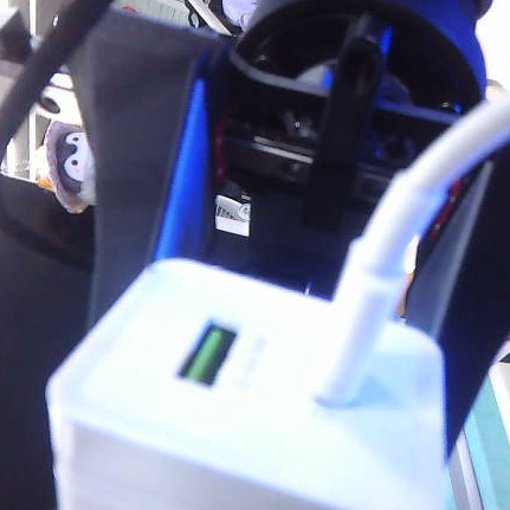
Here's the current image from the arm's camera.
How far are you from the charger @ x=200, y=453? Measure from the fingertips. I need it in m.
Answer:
The gap is 0.043 m.
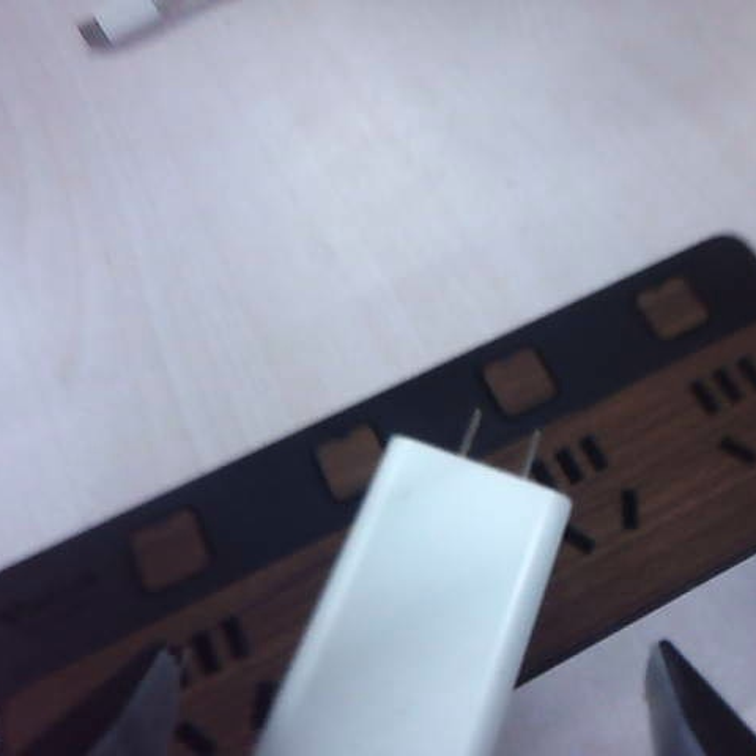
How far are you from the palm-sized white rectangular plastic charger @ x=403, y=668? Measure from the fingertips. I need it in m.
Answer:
The gap is 0.007 m.
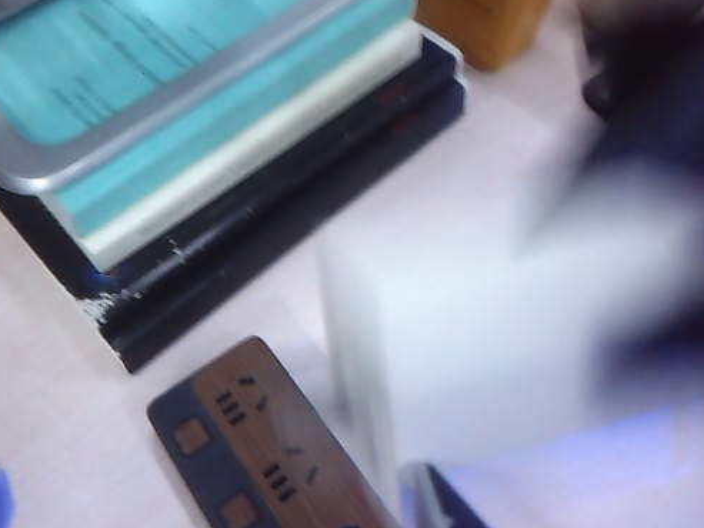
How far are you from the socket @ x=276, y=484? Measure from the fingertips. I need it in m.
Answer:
The gap is 0.229 m.
